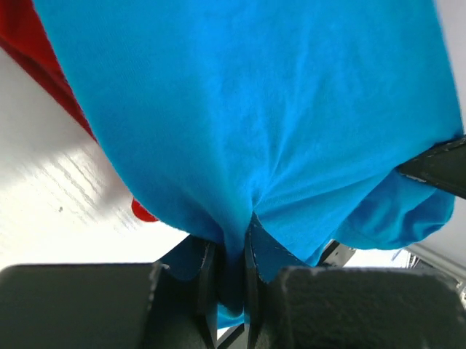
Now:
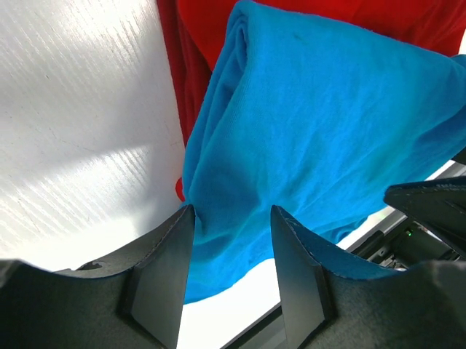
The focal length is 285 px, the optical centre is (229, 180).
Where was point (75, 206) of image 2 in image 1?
out of view
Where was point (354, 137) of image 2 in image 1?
hidden
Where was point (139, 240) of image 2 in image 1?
on the gripper
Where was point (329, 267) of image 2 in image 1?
on the gripper
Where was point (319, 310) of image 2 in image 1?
on the gripper
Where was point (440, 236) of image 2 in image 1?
moved
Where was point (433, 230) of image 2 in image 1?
moved
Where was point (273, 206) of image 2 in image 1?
moved
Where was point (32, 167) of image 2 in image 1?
out of view
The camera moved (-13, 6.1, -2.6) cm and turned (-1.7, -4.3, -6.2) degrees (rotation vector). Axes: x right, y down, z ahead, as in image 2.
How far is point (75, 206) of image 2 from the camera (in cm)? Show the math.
Same point in image 1: out of view, so can't triangulate
Depth by eye ≈ 16.8 cm
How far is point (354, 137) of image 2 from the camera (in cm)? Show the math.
Same point in image 1: hidden, so can't triangulate
Depth by eye ≈ 15.5 cm
